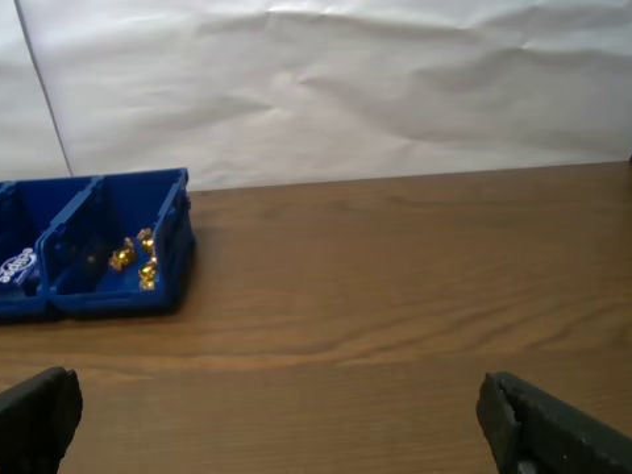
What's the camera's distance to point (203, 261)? That's 447 mm.
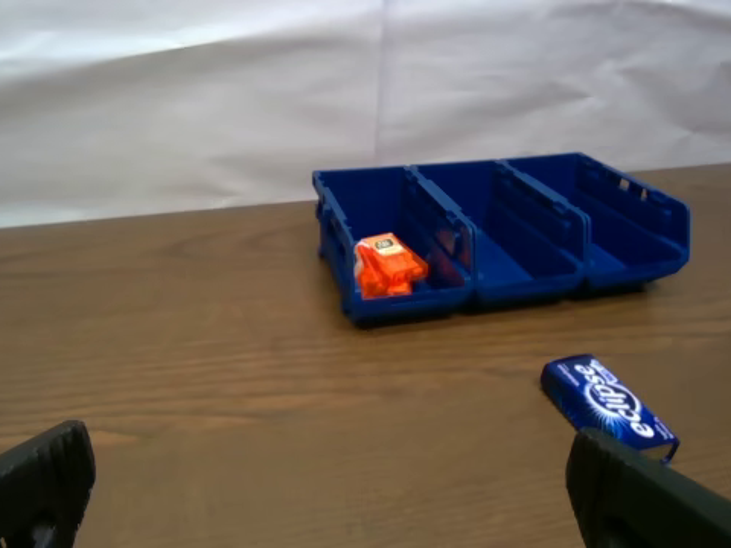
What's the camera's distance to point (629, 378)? That's 373 mm.
